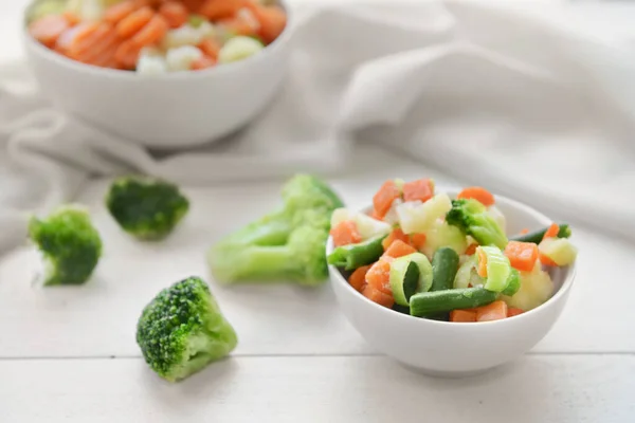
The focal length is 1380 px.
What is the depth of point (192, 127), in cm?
70.8
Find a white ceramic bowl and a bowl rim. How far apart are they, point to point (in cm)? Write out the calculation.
White ceramic bowl: at (456, 336), depth ≈ 53.1 cm
Bowl rim: at (478, 324), depth ≈ 52.8 cm
Difference across the image ≈ 1.0 cm
Depth difference = 53.1 - 52.8 = 0.3 cm
Distance = √(difference across the image² + depth difference²) = √(1.0² + 0.3²) = 1.0 cm
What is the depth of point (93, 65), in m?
0.692
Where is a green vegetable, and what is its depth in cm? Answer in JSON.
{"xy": [282, 239], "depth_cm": 64.5}
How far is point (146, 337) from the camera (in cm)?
56.4
